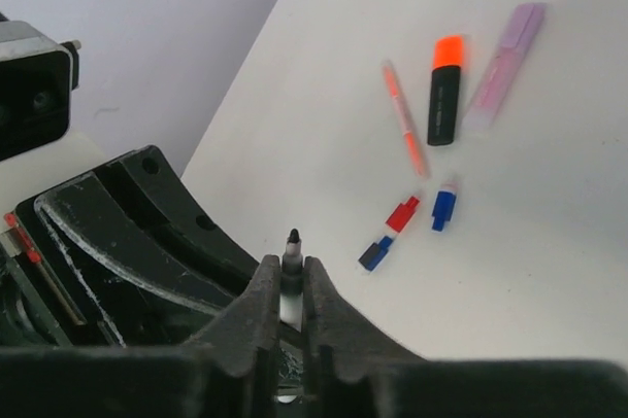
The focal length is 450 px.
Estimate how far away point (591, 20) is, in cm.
34.5
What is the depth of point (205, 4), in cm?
65.5
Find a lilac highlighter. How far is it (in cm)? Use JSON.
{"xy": [527, 18], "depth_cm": 36.8}
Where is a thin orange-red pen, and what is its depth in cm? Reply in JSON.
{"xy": [405, 120], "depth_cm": 42.8}
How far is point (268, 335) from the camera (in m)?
0.089
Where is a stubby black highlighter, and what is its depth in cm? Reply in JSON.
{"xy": [451, 44], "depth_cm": 41.0}
